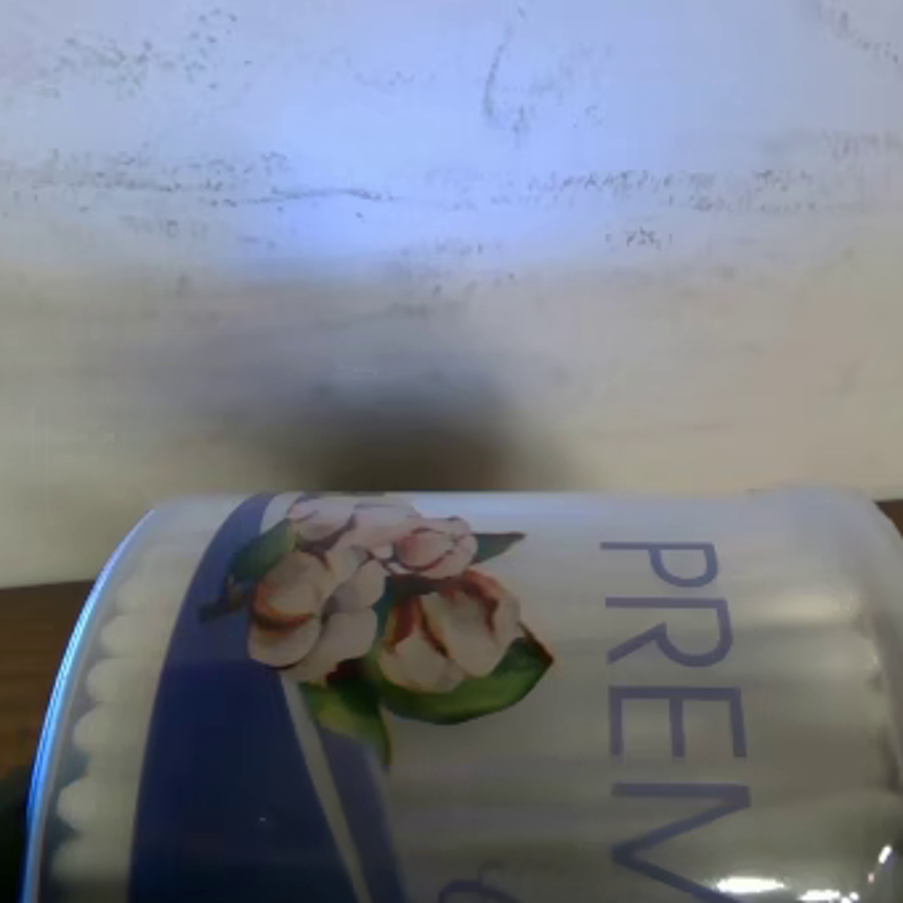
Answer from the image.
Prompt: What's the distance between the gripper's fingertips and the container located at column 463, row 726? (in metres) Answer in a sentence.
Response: Measured at the fingertips, my distance to the container is 0.022 m.

